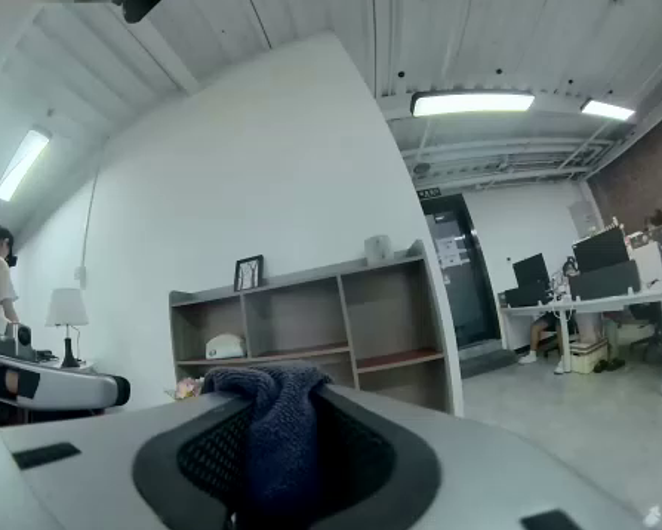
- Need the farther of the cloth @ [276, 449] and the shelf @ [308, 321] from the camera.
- the shelf
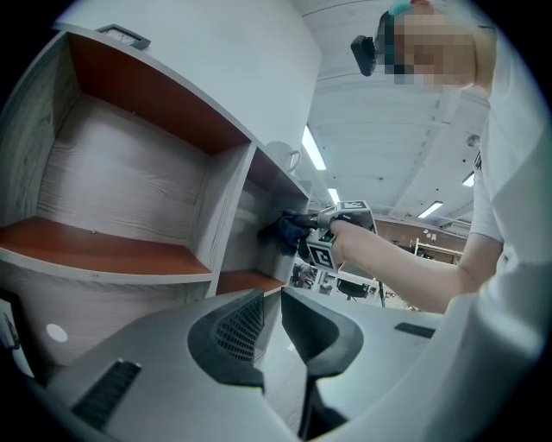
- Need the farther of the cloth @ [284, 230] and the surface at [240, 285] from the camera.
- the cloth @ [284, 230]
